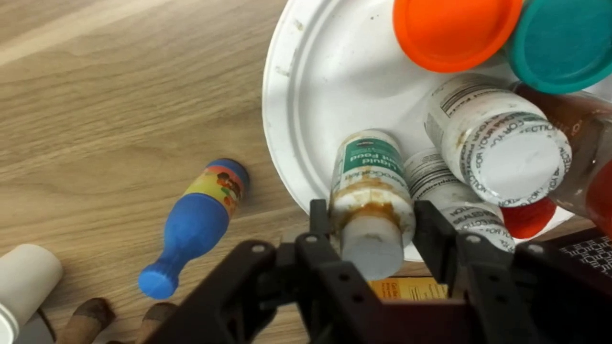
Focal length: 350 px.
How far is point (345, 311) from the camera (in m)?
0.083
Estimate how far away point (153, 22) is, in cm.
21.0
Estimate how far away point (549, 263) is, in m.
0.110
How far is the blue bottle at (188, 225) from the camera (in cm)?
19.1
